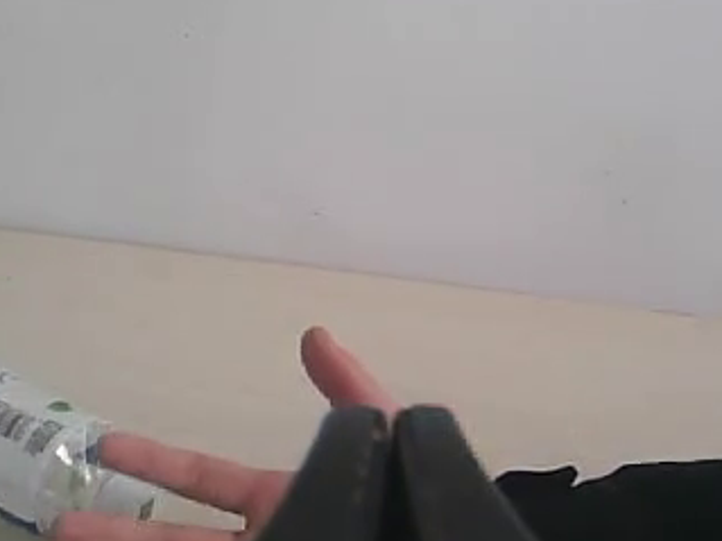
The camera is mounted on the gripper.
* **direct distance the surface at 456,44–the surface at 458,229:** 137 mm.
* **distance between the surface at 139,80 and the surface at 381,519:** 692 mm.
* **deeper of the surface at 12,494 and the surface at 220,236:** The surface at 220,236.
